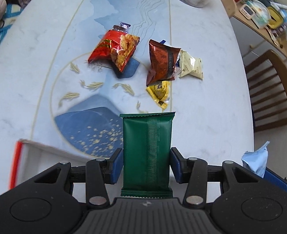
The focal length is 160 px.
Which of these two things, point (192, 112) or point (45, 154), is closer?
point (45, 154)

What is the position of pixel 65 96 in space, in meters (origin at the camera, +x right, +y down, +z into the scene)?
(-0.163, -0.042, 0.315)

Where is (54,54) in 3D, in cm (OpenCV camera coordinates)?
(-21.1, -14.5, 33.0)

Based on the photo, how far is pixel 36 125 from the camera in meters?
0.28

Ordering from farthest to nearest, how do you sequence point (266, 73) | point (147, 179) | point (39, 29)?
point (266, 73), point (39, 29), point (147, 179)

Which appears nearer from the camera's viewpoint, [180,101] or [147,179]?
[147,179]

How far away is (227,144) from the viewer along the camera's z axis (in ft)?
1.33

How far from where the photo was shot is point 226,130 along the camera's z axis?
415 millimetres

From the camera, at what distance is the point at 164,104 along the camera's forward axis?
0.37 meters

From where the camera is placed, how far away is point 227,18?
609 mm

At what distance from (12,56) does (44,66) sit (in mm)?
107

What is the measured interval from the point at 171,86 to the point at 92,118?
202mm

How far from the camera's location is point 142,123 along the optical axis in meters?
0.15

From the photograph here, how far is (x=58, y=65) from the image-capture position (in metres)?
0.33

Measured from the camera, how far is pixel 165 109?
37.7 centimetres

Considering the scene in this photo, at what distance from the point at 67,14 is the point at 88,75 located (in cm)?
22.0

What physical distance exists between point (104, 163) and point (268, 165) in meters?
1.18
